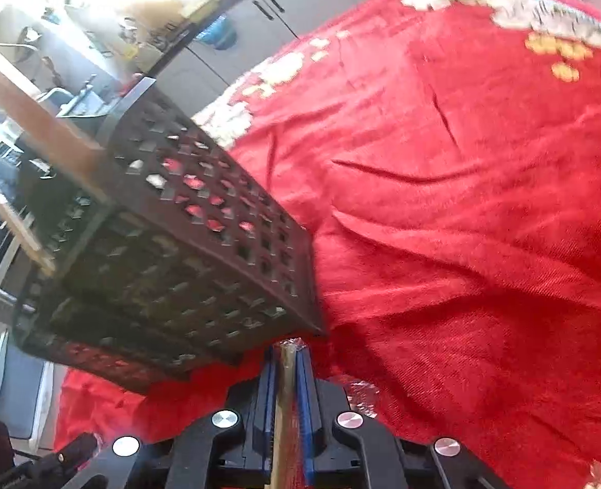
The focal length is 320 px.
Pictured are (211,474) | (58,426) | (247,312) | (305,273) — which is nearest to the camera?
(211,474)

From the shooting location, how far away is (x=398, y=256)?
0.410 feet

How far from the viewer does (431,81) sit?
18.0 cm

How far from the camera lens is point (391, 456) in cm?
5.9

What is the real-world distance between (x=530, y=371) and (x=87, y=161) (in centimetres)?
14.8

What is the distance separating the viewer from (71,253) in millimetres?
92

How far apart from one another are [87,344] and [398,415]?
163 mm

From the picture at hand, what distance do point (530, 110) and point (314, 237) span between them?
0.140 m

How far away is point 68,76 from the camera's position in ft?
4.318

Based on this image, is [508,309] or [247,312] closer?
[508,309]

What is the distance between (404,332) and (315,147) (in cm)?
15.0

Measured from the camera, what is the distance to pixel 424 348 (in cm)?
10.3

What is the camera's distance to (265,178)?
0.780 feet

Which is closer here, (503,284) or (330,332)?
(503,284)

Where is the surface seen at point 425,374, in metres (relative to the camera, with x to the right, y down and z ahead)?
(0.045, 0.045, 0.099)

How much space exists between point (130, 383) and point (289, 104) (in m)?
0.279

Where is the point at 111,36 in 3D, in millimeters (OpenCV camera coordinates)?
(-1166, -1381, 1435)

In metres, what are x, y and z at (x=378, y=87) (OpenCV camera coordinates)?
(0.059, -0.119, 0.213)

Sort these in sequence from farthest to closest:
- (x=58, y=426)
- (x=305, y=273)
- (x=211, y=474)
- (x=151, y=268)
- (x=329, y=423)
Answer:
1. (x=58, y=426)
2. (x=305, y=273)
3. (x=151, y=268)
4. (x=329, y=423)
5. (x=211, y=474)

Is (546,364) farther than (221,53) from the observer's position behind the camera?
No

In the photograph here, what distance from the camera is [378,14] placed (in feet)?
0.968

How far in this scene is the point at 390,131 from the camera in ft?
0.578
